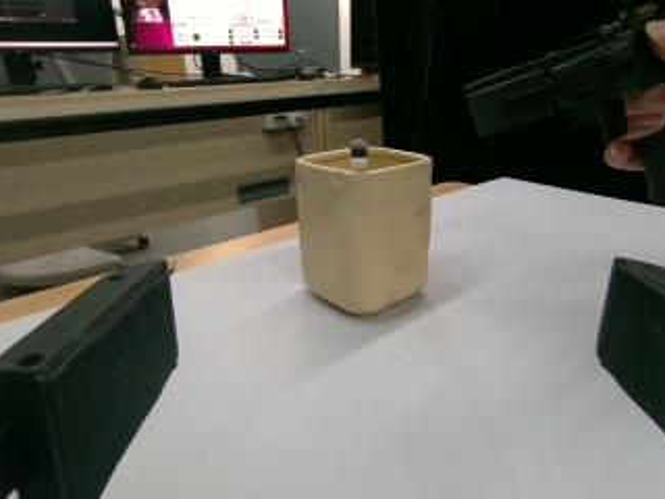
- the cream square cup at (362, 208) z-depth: 294 mm
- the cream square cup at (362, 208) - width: 95 mm
